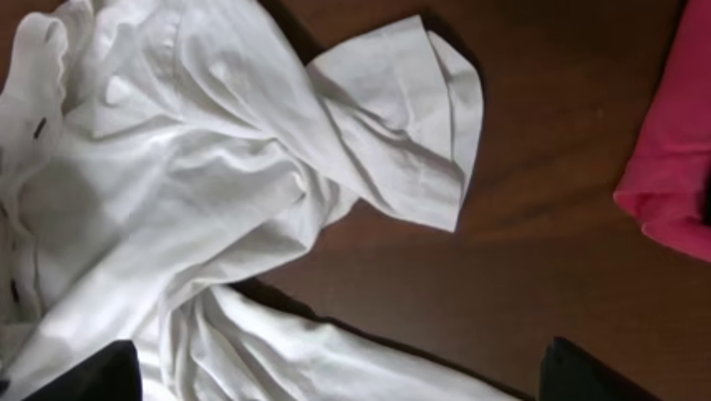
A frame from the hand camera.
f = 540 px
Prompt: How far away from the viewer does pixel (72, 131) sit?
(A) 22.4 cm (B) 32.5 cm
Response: B

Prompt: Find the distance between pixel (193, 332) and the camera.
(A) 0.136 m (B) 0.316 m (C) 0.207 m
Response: B

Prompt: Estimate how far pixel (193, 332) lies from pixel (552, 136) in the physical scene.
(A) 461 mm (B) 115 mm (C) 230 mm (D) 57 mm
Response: C

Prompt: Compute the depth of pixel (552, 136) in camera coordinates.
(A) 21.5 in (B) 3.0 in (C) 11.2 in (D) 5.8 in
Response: C

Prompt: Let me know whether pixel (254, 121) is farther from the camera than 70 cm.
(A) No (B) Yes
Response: A

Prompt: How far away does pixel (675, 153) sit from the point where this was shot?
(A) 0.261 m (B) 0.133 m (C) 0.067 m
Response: A

